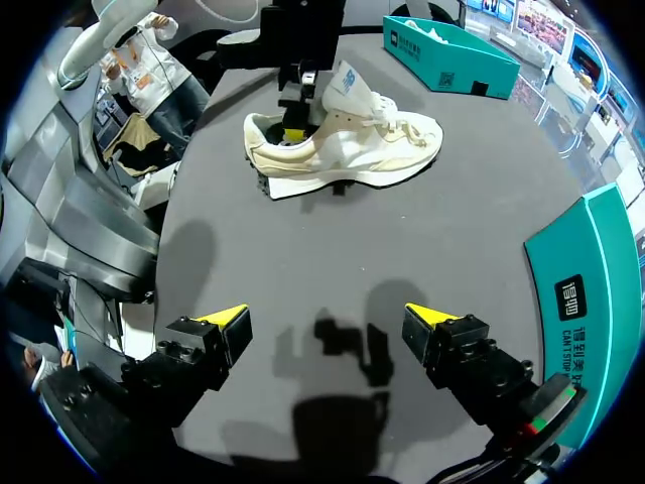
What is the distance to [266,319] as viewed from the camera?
9.51 inches

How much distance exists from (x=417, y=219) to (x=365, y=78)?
0.412 metres

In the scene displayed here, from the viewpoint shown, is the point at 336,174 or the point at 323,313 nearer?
the point at 323,313

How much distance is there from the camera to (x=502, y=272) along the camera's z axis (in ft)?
0.714

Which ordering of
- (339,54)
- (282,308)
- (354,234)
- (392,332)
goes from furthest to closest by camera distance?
(339,54) > (354,234) > (282,308) > (392,332)

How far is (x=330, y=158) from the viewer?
0.815ft

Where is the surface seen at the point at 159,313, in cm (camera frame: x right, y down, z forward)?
(-28.0, 13.6, 25.8)

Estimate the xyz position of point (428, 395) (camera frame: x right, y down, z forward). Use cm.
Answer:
(12.0, 19.3, 17.5)

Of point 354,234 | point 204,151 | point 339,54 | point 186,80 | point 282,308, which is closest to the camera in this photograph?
point 282,308

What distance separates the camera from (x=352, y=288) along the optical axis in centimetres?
24.4

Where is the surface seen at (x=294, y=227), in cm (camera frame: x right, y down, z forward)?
(-4.4, -0.6, 28.8)

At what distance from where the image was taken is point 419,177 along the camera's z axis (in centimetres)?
29.3

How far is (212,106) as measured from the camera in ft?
1.621

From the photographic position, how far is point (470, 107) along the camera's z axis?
0.358 m

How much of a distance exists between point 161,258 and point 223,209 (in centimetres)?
15.6

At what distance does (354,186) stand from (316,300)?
0.547ft

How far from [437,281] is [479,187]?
17.7 cm

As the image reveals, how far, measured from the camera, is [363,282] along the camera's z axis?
24.6cm

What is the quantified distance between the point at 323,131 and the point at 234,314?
0.674 ft

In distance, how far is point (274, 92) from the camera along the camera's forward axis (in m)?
0.457

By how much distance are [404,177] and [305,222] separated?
0.153 metres

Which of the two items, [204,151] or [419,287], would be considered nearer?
[419,287]

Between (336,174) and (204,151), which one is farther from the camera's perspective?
(204,151)
